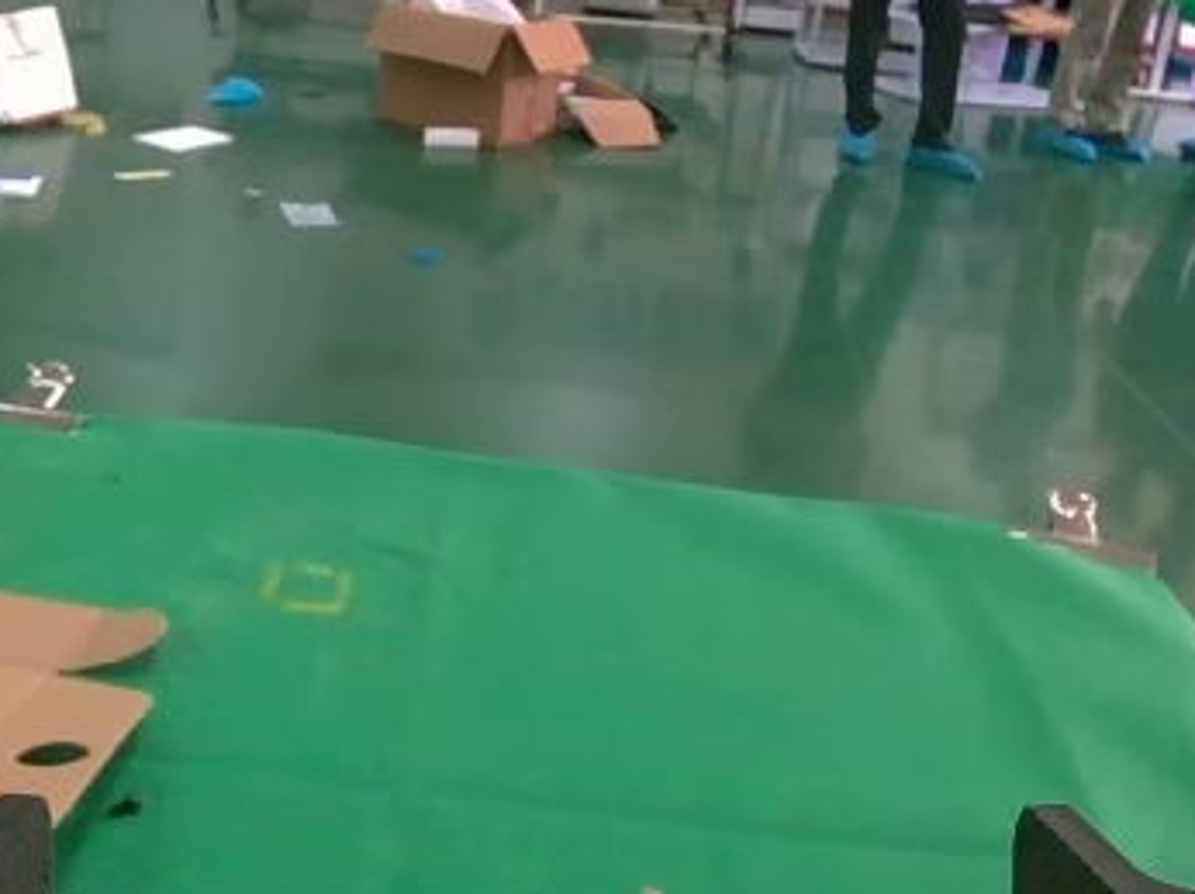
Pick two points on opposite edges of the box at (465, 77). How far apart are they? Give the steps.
True size ≈ 57.1 cm
Opposite edges: (381, 69), (556, 86)
Apparent size = √((556 - 381)² + (86 - 69)²) = 176 px
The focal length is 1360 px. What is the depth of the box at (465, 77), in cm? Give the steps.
Distance = focal length · true size / apparent size = 1360 · 57.1 / 176 = 441.2 cm
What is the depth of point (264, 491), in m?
0.711
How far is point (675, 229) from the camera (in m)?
3.781
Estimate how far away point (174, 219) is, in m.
3.524
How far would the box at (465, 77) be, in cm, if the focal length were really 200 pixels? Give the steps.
Distance = focal length · true size / apparent size = 200 · 57.1 / 176 = 64.9 cm
